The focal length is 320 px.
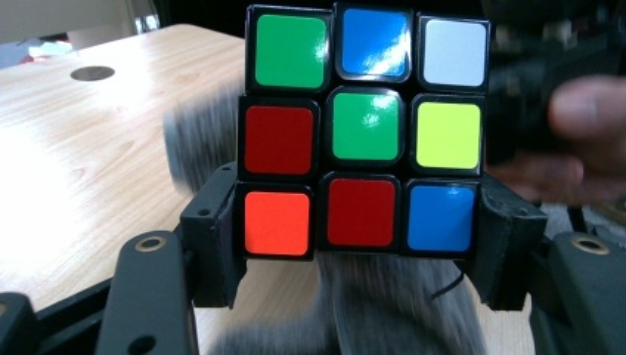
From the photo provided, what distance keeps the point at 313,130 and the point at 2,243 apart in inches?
9.56

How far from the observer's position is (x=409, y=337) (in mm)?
174

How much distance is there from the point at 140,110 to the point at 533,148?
14.19 inches

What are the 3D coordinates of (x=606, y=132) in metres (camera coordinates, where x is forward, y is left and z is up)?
(0.134, -0.123, 0.019)

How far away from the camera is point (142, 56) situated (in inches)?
18.33

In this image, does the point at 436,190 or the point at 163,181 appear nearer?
the point at 436,190

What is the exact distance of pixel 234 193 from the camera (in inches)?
3.44

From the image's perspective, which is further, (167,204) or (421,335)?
(167,204)

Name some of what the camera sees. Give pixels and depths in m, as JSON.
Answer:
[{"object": "scrambled puzzle cube", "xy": [365, 129], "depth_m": 0.080}]

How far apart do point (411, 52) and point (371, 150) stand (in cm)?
2.6

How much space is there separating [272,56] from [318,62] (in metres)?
0.011

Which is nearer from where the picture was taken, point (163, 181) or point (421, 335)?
point (421, 335)

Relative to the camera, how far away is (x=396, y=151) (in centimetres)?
8.1

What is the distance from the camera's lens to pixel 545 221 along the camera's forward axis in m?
0.071

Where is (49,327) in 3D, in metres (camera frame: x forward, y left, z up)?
(0.060, 0.050, -0.028)

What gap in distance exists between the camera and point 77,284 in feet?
0.622

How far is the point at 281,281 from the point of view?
20.6 centimetres

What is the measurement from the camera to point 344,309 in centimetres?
18.4
